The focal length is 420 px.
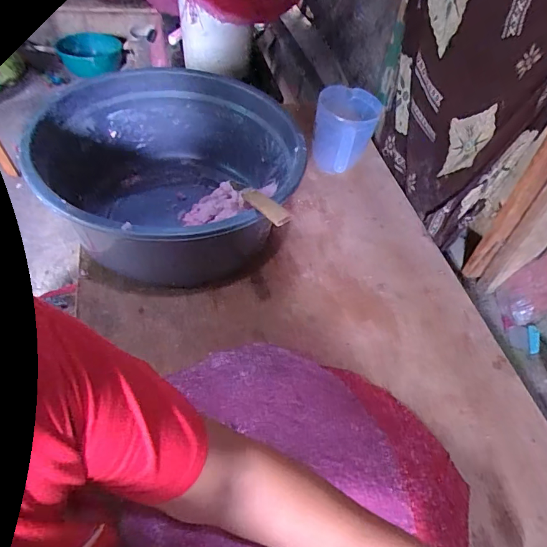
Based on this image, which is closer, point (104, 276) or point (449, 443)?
point (449, 443)

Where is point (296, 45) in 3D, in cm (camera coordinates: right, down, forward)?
(8.5, -85.8, 159.7)

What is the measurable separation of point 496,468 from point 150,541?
1.440 feet

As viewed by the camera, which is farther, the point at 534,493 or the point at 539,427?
the point at 539,427

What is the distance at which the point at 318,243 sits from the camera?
771mm

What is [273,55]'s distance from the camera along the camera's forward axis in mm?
1665

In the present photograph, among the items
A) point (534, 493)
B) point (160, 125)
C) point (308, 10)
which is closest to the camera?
point (534, 493)

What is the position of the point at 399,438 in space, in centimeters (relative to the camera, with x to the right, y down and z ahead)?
(16.4, 21.5, 55.5)

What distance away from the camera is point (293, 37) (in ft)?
5.154

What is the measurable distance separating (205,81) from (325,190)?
312 millimetres

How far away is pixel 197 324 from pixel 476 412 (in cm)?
42.2

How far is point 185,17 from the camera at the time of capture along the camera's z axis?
109.7 cm

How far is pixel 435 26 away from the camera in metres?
0.770

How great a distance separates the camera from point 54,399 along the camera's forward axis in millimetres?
231

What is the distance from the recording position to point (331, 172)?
890 millimetres

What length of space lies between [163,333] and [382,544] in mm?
392

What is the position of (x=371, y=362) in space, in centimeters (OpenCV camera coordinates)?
(14.7, 13.4, 63.6)

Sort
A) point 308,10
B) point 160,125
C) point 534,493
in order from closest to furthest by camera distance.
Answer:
point 534,493, point 160,125, point 308,10

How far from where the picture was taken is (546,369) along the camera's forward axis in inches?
29.65

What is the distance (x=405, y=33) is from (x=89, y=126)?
0.709 meters

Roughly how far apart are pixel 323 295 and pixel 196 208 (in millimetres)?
269

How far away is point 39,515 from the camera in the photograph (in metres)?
0.236

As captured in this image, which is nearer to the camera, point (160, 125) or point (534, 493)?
point (534, 493)
